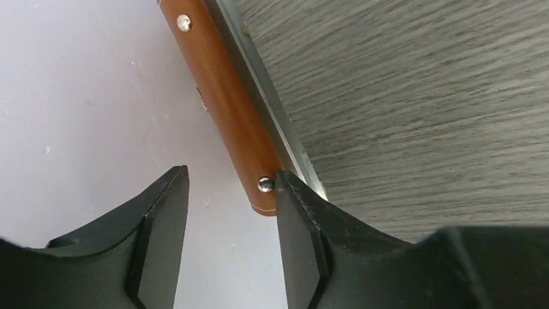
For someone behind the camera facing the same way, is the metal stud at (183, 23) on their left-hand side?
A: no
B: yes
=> B
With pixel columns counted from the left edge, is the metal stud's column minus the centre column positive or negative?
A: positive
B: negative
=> B
